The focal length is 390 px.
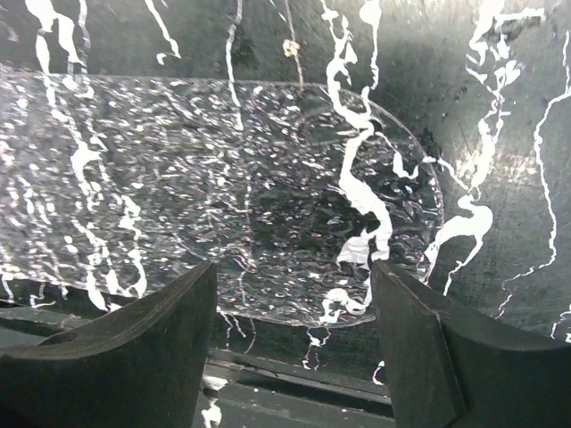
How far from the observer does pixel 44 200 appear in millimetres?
213

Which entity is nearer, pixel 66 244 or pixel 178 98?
pixel 178 98

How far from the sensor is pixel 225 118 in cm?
16.8

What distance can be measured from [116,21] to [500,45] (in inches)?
5.95

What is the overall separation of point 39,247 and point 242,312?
0.412 ft

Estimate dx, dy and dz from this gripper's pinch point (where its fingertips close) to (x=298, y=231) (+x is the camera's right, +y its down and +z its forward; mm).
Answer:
(8, -11, 32)

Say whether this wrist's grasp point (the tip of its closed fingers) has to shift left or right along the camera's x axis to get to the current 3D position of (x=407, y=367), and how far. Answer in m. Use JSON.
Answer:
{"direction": "right", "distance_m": 0.035}

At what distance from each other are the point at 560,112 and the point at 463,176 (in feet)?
0.13

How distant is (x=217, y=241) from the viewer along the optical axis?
195mm

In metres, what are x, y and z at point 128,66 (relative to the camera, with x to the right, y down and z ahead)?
(-0.068, -0.064, 0.171)

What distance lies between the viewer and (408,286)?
0.11m

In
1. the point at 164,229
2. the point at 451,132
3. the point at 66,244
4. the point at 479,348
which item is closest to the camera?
the point at 479,348

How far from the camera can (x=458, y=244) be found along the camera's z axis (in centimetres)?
16.4

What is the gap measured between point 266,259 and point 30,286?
16.0 cm

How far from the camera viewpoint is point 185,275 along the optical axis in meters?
0.13

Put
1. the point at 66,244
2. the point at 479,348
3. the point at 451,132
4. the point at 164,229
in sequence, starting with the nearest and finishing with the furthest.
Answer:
the point at 479,348 < the point at 451,132 < the point at 164,229 < the point at 66,244

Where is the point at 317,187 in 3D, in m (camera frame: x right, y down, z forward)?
(0.014, -0.012, 0.170)

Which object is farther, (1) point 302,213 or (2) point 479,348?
(1) point 302,213

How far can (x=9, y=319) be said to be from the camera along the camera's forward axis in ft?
0.88

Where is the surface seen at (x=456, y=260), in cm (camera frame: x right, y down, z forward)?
(7.5, 2.1, 16.7)

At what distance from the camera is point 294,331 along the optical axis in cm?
20.5

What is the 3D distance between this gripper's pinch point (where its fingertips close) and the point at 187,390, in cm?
5.7

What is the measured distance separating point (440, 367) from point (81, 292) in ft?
0.72

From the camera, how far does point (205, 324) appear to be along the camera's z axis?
13.2cm

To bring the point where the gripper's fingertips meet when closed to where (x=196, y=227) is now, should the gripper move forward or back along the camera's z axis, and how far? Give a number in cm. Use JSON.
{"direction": "forward", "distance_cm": 4.6}

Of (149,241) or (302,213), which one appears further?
(149,241)
